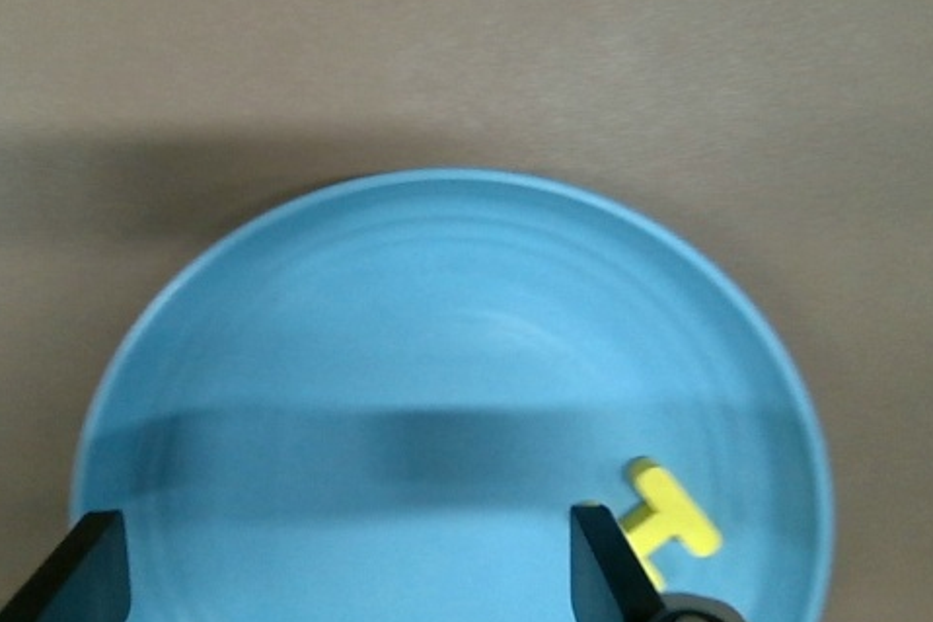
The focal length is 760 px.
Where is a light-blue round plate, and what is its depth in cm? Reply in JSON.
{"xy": [359, 301], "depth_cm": 20.9}
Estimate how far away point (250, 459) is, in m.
0.215
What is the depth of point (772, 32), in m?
0.203
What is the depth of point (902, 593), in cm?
22.2
